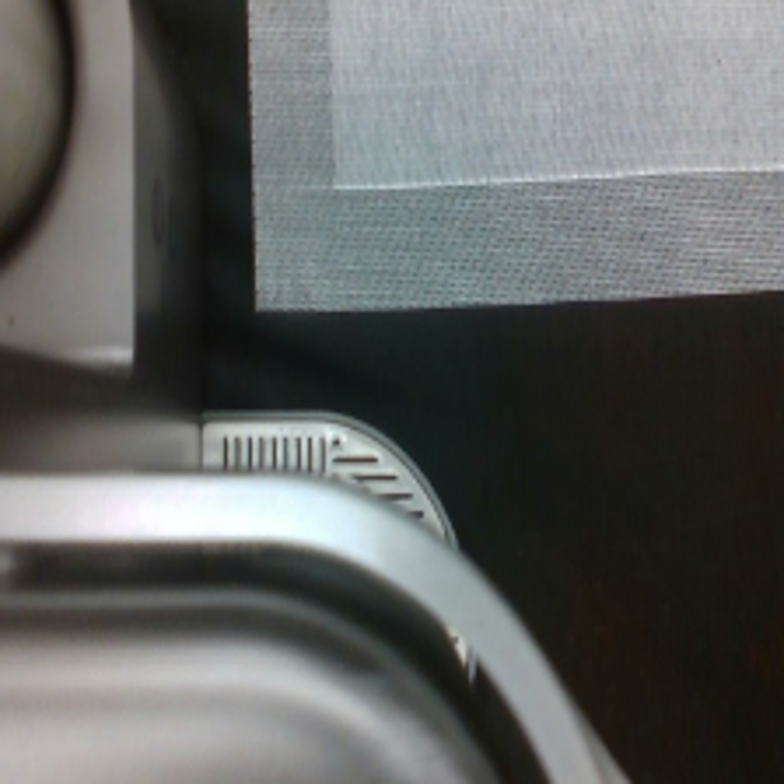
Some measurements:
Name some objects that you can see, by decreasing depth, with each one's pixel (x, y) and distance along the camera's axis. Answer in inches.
gray woven placemat: [407, 152], 17.2 in
white appliance: [103, 274], 11.5 in

